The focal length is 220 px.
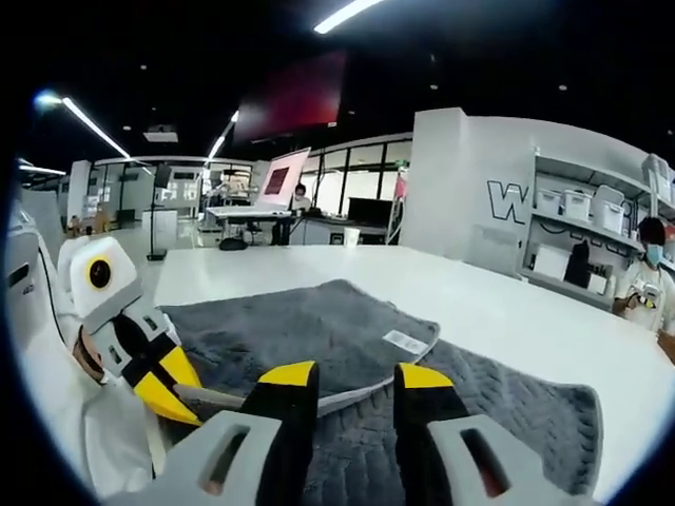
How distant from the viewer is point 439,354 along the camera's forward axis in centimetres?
24.3

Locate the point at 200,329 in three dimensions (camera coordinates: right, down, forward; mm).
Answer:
(-181, 79, 215)

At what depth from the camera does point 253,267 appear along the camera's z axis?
0.508m

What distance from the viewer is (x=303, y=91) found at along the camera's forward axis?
605 mm

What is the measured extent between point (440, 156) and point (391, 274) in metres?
2.563

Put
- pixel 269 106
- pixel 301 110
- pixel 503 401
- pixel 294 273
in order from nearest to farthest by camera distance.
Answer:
1. pixel 503 401
2. pixel 294 273
3. pixel 301 110
4. pixel 269 106

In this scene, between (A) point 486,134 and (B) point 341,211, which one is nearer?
(A) point 486,134

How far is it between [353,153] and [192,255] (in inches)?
183.81

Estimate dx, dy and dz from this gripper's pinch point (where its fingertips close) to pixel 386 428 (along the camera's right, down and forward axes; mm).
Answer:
(16, 71, 8)

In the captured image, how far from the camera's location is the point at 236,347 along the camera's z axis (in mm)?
190

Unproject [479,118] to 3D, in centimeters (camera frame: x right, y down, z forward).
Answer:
(170.2, -193.9, 213.0)

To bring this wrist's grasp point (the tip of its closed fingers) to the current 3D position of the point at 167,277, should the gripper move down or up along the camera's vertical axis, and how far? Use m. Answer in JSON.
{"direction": "up", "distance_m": 0.027}

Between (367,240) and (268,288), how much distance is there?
100.09 inches

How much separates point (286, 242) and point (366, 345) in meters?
0.751

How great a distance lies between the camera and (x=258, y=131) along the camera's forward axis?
72.9 centimetres

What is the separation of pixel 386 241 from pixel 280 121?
246.4 centimetres

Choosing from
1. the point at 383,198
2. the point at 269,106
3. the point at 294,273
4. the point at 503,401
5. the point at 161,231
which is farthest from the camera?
the point at 383,198

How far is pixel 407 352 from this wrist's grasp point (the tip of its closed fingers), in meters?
0.127

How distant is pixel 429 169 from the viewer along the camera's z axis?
260.9 cm

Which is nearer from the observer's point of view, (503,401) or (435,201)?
(503,401)

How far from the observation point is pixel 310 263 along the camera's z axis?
620 mm

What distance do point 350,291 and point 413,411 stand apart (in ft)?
1.085

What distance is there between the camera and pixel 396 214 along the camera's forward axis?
2893mm

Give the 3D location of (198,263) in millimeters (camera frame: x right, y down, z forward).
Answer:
(-386, -2, 468)

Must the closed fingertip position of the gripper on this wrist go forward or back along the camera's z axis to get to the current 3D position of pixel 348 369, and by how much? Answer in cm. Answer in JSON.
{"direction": "forward", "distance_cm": 7.1}

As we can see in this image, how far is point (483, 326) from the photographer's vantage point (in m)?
0.338

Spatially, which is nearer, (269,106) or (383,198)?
(269,106)
